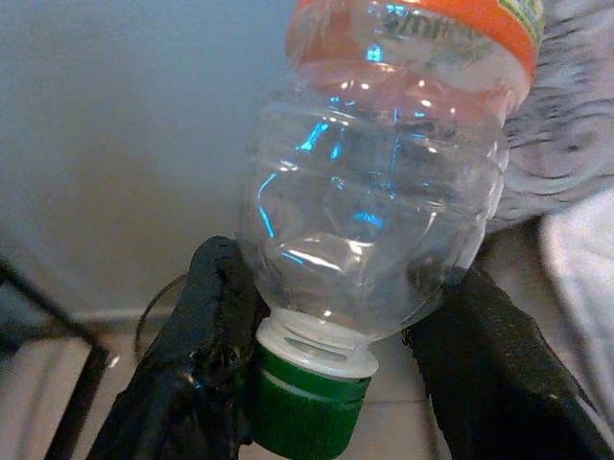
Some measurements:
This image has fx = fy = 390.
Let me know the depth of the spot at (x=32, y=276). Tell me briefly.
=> Somewhere near 84.8 cm.
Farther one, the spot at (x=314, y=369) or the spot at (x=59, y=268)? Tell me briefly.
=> I'd go with the spot at (x=59, y=268).
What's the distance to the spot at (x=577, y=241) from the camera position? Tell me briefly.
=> Around 27.0 cm.
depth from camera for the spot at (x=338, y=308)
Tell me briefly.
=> Estimated at 7.2 cm.
